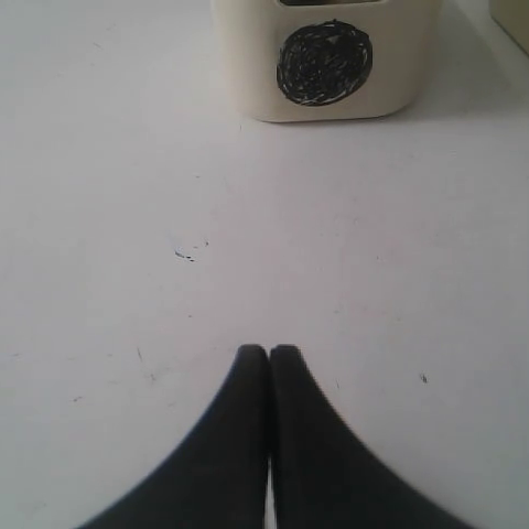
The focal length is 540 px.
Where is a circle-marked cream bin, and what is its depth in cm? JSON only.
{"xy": [339, 60], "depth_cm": 38.3}
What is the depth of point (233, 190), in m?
0.37
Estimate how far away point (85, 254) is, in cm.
32.8
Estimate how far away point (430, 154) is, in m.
0.39
